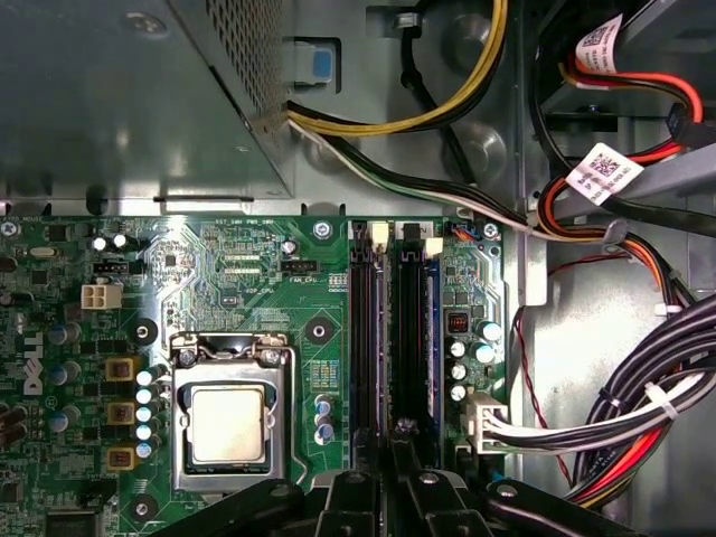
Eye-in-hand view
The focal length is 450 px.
I want to know how far pixel 563,95 is from pixel 412,69. Answer in inches. Digits only.
Answer: 2.7
Compare pixel 126,131 with pixel 563,95: which one is closer to the camera?
Answer: pixel 126,131
Tell me how far into the scene pixel 407,304 sits, measured from the camera. Answer in inches. Digits only.
Answer: 7.2
